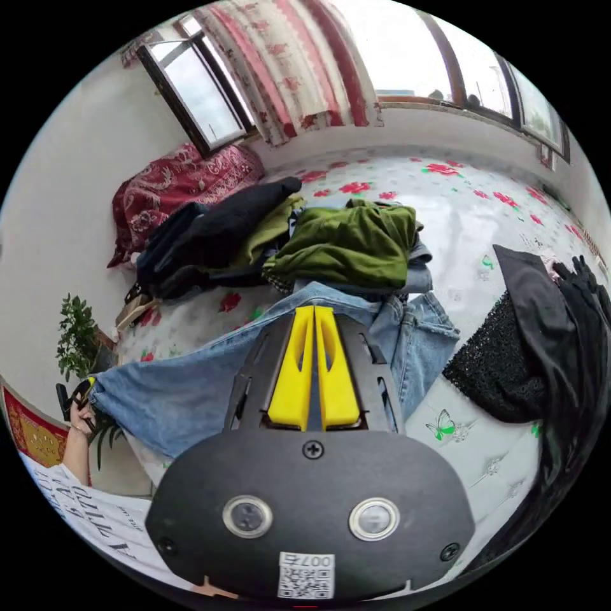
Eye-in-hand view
The spot at pixel x=421, y=213 sits 18.5 inches from the camera.
Going straight from the spot at pixel x=421, y=213 to the spot at pixel x=237, y=318 covers 26.4 inches.
The Euclidean distance from the spot at pixel x=320, y=249 to the spot at pixel x=195, y=278 measures 21.1 inches.
The spot at pixel x=320, y=249 sits 10.6 inches from the camera.
The 3D distance between the spot at pixel x=254, y=292 and the spot at pixel x=454, y=225 comes to 26.1 inches.
From the viewpoint of this photo, the spot at pixel x=254, y=292 is 20.4 inches away.
